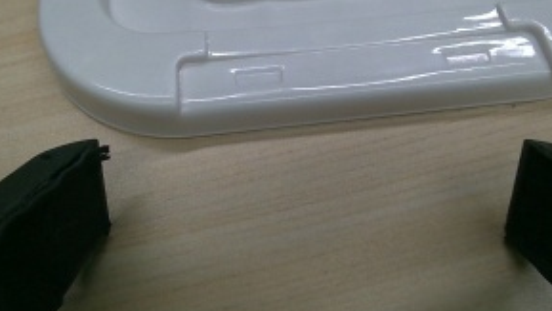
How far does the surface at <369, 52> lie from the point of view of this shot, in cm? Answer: The camera is 10.4 cm from the surface at <369, 52>.
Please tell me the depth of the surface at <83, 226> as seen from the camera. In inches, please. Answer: Depth: 3.0 in.
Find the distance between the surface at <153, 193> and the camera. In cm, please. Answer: It's 10.1 cm away.
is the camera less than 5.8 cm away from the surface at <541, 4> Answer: no
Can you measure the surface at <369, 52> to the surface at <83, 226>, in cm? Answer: About 7.6 cm, straight-line.
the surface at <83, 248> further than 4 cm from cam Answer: yes
